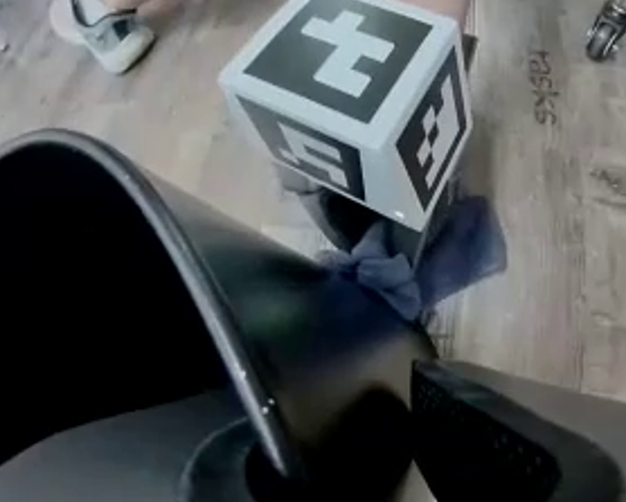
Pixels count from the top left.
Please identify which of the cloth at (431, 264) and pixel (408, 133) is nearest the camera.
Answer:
pixel (408, 133)
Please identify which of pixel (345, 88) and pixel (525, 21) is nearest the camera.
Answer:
pixel (345, 88)
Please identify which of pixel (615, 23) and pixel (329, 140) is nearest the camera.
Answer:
pixel (329, 140)
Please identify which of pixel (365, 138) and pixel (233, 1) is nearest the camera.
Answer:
pixel (365, 138)
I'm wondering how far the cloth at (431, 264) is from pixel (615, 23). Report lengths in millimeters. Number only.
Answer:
313
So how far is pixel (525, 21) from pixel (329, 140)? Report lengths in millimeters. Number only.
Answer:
376
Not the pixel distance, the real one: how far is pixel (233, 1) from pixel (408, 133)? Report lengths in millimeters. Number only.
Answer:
550
